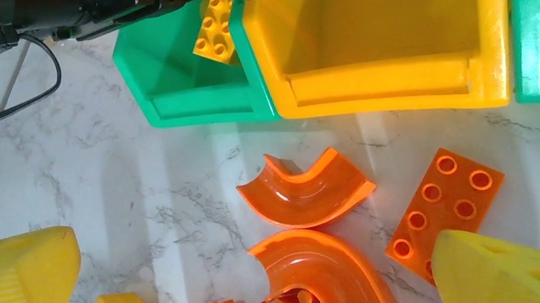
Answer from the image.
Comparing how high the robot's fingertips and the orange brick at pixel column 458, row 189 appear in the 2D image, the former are lower.
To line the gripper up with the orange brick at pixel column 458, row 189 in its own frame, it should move 0.100 m right and 0.038 m down.
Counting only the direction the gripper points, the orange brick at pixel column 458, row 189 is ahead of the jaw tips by 0.076 m.
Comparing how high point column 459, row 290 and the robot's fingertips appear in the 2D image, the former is lower.
